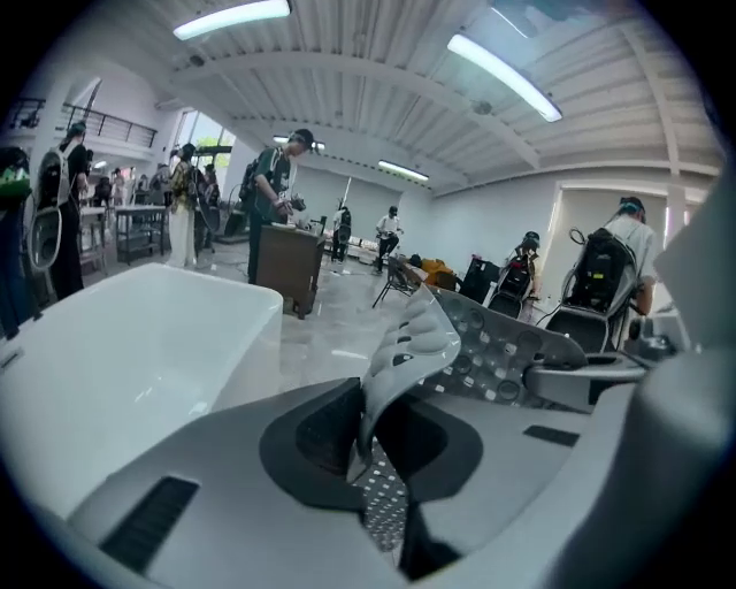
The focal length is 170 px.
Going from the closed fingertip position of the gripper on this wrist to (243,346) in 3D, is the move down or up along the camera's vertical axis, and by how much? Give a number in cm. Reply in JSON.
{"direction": "down", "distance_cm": 5.5}

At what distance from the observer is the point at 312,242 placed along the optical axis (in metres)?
1.216

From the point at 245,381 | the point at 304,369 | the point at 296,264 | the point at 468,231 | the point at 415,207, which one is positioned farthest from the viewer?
the point at 415,207

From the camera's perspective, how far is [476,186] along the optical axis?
2.909 meters

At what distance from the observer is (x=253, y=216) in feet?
4.102

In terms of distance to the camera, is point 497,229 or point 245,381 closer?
point 245,381

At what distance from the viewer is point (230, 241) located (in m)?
3.128

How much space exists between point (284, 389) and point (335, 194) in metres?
4.448

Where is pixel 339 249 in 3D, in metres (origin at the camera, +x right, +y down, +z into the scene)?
(-0.651, -1.066, 3.818)

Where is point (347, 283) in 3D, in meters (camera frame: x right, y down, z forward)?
(-0.315, -0.192, 2.609)

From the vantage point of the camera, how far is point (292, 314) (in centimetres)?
142.0

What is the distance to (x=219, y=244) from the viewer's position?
9.349ft

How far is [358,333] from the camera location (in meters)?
1.454

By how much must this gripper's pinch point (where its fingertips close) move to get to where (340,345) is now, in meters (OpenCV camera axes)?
(-0.211, 0.308, 1.127)

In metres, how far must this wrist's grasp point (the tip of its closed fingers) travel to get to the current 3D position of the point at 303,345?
1.139

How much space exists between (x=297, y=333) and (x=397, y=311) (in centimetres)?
127.6

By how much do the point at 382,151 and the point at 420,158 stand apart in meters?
0.785

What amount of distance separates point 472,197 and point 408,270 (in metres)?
2.144

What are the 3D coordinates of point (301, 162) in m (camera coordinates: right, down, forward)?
(-1.690, -3.385, 3.621)

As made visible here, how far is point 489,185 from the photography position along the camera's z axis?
2.597 m

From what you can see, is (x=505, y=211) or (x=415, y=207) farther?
(x=415, y=207)

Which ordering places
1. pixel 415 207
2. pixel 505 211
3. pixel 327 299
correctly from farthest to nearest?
pixel 415 207 → pixel 505 211 → pixel 327 299

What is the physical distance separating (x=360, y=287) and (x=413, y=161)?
2851 mm

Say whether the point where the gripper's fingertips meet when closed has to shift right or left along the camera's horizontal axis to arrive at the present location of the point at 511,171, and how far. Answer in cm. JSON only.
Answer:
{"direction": "right", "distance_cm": 229.1}

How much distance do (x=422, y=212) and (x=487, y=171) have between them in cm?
190.9

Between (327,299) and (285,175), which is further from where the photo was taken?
(327,299)

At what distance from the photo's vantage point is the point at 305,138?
1.170 m
